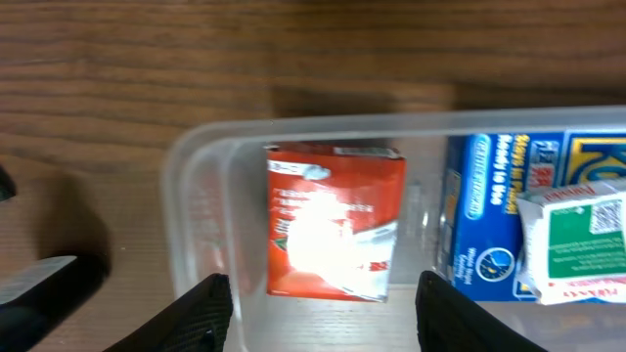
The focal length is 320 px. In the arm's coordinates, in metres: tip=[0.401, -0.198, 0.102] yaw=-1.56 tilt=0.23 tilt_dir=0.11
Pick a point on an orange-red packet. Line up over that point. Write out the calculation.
Orange-red packet: pixel (335, 184)
Going straight down, the gripper lands at: (316, 211)
Gap right in the image ≈ 0.009 m
Gap up in the image ≈ 0.015 m
Image right, in the arm's axes = (cos(yaw), sin(yaw)) = (cos(-1.56), sin(-1.56)) = (0.011, -1.000)
Image up, in the arm's axes = (-sin(yaw), cos(yaw)) = (1.000, 0.011)
Move = gap right × image right + gap up × image up = 0.009 × (0.011, -1.000) + 0.015 × (1.000, 0.011) = (0.015, -0.009) m
Target = tip + move = (0.401, -0.198) + (0.015, -0.009) = (0.416, -0.207) m
Length of the move = √(0.015² + (-0.009)²) = 0.017 m
Lined up before the move (within 0.02 m)? 0.017 < 0.02, so yes
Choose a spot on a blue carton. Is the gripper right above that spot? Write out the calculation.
Blue carton: pixel (503, 164)
Going straight down, the gripper lands at: (316, 211)
Gap right in the image ≈ 0.095 m
Gap up in the image ≈ 0.025 m
Image right, in the arm's axes = (cos(yaw), sin(yaw)) = (cos(-1.56), sin(-1.56)) = (0.011, -1.000)
Image up, in the arm's axes = (-sin(yaw), cos(yaw)) = (1.000, 0.011)
Move = gap right × image right + gap up × image up = 0.095 × (0.011, -1.000) + 0.025 × (1.000, 0.011) = (0.026, -0.095) m
Target = tip + move = (0.401, -0.198) + (0.026, -0.095) = (0.427, -0.293) m
Length of the move = √(0.026² + (-0.095)²) = 0.098 m
Lined up (within 0.02 m)? 0.098 ≥ 0.02, so no
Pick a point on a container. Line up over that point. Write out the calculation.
Container: pixel (213, 174)
Going straight down, the gripper lands at: (316, 211)
Gap right in the image ≈ -0.067 m
Gap up in the image ≈ 0.009 m
Image right, in the arm's axes = (cos(yaw), sin(yaw)) = (cos(-1.56), sin(-1.56)) = (0.011, -1.000)
Image up, in the arm's axes = (-sin(yaw), cos(yaw)) = (1.000, 0.011)
Move = gap right × image right + gap up × image up = -0.067 × (0.011, -1.000) + 0.009 × (1.000, 0.011) = (0.008, 0.067) m
Target = tip + move = (0.401, -0.198) + (0.008, 0.067) = (0.409, -0.131) m
Length of the move = √(0.008² + 0.067²) = 0.067 m
Lined up before the move (within 0.02 m)? 0.067 ≥ 0.02, so no
